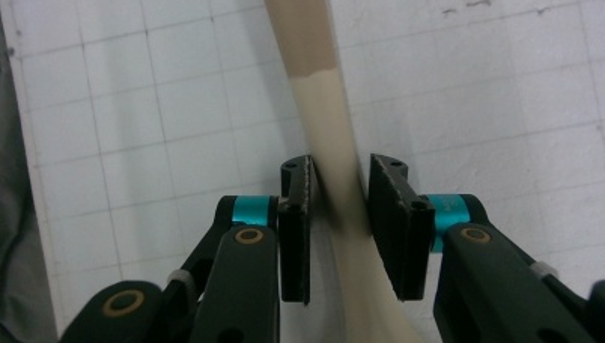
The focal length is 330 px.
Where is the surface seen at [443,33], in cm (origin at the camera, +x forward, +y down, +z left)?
(10.7, -4.6, -4.7)

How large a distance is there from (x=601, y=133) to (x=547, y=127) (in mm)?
17

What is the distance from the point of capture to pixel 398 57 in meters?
0.108

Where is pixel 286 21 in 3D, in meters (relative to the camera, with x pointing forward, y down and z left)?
(0.108, -0.050, 0.005)

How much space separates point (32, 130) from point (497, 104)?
16.1cm

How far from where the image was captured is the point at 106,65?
0.114 meters

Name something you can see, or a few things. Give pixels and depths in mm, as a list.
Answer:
- cream shaft (330,134): 103 mm

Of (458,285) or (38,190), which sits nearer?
(458,285)

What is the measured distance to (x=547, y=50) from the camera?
0.345 ft

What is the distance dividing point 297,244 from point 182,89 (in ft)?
0.240

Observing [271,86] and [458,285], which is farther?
[271,86]

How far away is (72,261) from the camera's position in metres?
0.116

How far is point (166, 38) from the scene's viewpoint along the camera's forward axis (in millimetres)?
113

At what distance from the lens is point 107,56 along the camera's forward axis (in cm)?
11.4

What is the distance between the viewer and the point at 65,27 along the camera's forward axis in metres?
0.115

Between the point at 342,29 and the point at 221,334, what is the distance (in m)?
0.098

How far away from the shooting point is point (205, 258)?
0.069 meters
